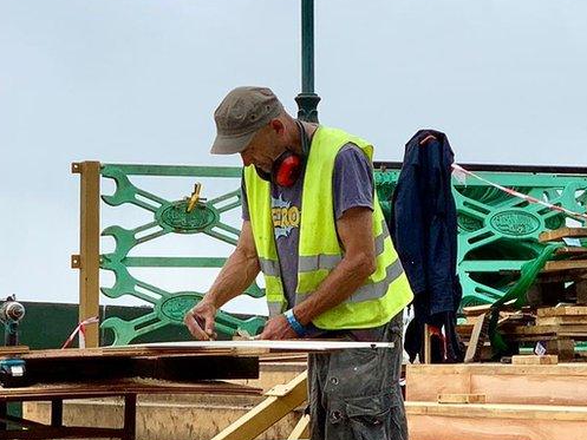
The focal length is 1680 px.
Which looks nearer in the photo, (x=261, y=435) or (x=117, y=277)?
(x=261, y=435)

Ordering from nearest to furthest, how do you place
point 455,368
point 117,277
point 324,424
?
point 324,424, point 455,368, point 117,277

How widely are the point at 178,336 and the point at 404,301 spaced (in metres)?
10.3

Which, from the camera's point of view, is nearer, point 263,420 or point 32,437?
point 32,437

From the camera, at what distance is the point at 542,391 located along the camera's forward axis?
8824 millimetres

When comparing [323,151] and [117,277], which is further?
[117,277]

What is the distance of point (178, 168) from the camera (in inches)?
570

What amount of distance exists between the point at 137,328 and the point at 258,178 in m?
7.89

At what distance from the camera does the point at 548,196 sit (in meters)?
15.7

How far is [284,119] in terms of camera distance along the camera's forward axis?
6.22 meters

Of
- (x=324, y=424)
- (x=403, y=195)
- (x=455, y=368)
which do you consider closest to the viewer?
(x=324, y=424)

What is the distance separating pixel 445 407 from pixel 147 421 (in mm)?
3443

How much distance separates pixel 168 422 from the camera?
11608 millimetres

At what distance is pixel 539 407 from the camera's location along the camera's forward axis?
838cm

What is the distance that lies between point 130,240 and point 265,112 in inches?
328

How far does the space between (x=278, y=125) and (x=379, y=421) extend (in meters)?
1.15

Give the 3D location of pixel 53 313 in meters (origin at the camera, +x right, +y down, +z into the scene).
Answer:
(-3.04, 1.18, 21.15)

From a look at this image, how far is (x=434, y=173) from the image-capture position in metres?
12.0

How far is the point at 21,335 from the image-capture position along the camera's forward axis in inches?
794

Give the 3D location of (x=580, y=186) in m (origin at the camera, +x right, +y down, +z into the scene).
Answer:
(2.67, -0.31, 15.66)

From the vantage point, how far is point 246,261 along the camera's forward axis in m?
6.89

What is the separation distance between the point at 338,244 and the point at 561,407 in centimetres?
258

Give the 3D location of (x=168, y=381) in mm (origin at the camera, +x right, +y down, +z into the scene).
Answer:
(-479, 619, 6395)
